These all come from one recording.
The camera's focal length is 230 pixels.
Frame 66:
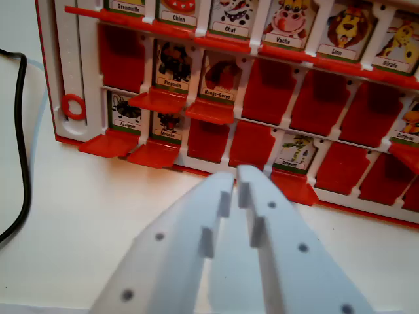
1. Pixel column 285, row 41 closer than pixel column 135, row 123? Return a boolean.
True
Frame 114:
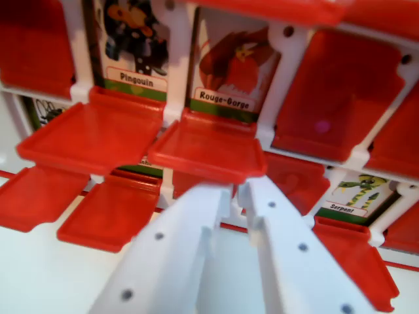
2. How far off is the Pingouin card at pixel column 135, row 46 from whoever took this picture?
Roughly 71 mm.
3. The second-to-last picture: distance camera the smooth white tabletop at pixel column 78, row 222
Roughly 168 mm.
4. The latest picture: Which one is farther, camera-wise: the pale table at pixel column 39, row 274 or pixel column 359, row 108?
The pale table at pixel column 39, row 274.
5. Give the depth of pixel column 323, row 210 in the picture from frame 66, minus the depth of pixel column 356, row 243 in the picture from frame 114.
80 mm.
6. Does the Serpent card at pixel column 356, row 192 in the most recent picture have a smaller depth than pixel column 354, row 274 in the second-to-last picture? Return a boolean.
True
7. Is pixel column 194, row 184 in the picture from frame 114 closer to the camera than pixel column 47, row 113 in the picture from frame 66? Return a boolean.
True
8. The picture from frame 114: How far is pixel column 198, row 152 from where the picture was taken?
Roughly 64 mm.
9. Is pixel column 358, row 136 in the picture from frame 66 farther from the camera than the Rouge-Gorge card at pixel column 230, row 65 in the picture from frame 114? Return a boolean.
True
